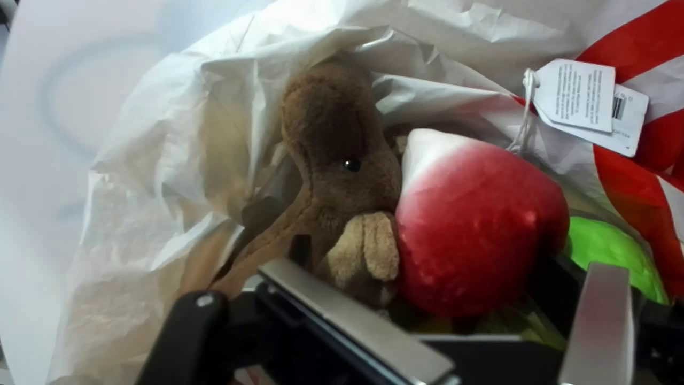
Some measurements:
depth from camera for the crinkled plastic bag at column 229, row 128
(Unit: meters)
~0.171 meters

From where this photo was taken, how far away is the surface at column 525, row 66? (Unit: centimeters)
~17.4 centimeters

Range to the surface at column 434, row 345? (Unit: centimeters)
~8.2 centimeters

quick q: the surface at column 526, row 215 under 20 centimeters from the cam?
yes

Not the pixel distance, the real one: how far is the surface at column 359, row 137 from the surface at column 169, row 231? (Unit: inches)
~3.7 inches

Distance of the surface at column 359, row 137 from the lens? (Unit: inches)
~6.0 inches

